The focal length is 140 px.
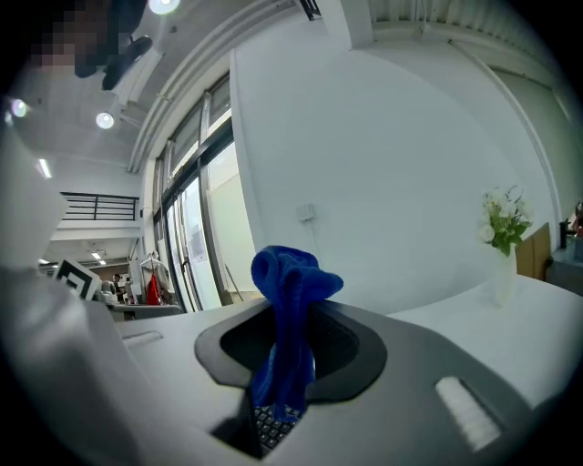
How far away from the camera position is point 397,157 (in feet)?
1.67

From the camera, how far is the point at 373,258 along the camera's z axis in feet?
1.88

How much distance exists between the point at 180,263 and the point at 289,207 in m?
2.27

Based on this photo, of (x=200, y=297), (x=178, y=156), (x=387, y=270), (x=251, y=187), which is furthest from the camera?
(x=178, y=156)

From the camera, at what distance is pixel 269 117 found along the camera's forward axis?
2.612ft

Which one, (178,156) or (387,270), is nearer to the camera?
(387,270)

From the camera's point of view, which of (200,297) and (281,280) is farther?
(200,297)

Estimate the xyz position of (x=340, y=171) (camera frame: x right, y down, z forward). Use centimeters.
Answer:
(22.7, -28.9, 62.8)

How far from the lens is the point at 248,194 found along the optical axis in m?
0.85

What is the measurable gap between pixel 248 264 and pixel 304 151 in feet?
3.67

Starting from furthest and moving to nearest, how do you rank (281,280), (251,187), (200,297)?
(200,297)
(251,187)
(281,280)

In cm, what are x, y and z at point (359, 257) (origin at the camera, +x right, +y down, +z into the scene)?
(30.4, 12.5, 59.9)

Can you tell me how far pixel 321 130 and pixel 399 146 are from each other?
41.6 centimetres

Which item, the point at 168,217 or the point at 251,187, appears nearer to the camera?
the point at 251,187

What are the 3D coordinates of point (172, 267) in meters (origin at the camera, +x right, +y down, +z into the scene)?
(-2.377, 0.724, 2.131)

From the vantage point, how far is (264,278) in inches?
3.90

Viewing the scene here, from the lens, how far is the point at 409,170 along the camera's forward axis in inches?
19.36

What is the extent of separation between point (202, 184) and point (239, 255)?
3.536 feet

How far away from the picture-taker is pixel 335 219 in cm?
64.3

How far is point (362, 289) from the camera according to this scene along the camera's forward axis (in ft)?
1.94

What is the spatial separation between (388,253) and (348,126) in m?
0.67

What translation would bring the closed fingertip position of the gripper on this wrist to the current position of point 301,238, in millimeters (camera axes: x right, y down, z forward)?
(44, -12, 610)

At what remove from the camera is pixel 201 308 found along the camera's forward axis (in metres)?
1.71

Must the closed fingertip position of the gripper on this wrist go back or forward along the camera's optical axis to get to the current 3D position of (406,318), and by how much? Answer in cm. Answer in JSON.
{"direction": "forward", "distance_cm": 24.2}

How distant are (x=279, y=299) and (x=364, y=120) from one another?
866 mm

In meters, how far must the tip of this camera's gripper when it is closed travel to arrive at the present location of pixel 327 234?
0.58

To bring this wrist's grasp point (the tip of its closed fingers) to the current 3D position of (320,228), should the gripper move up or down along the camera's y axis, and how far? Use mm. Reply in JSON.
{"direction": "up", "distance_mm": 60}
